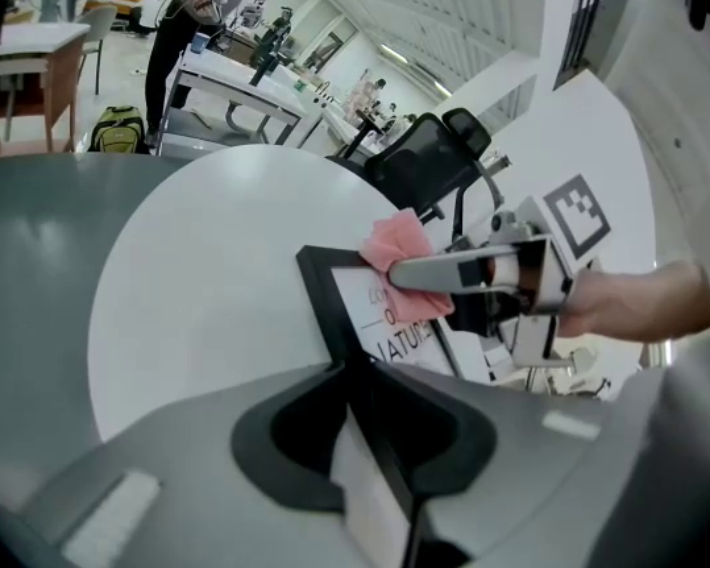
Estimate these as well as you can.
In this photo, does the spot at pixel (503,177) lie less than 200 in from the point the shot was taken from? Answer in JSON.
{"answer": true}
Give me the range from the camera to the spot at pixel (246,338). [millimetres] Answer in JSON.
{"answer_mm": 94}
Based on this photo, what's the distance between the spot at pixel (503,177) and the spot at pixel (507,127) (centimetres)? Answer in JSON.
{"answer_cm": 74.4}
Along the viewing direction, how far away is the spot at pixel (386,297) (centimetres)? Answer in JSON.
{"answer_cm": 18.1}
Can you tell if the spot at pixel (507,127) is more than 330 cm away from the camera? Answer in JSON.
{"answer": false}
